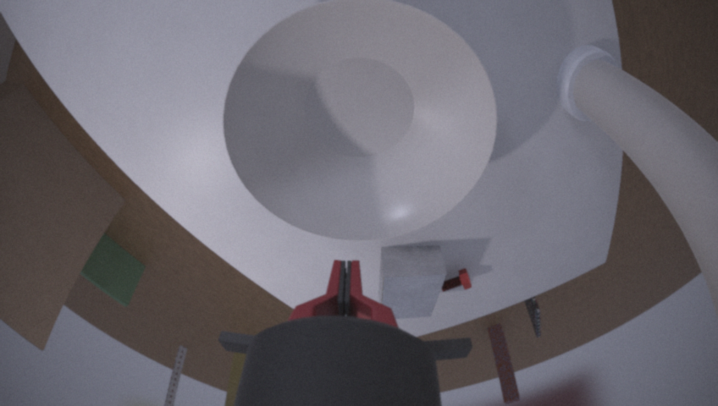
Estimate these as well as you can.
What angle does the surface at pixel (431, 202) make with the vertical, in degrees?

approximately 30 deg

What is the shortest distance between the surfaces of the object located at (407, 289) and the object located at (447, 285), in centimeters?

approximately 1.5 centimetres

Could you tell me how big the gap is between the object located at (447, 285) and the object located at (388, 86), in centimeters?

approximately 21.3 centimetres

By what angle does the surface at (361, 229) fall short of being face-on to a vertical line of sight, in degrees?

approximately 66 deg

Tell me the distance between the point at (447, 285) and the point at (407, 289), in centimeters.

approximately 9.9 centimetres

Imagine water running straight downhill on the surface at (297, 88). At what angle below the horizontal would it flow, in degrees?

approximately 38 deg

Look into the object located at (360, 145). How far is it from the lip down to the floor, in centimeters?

approximately 7.0 centimetres

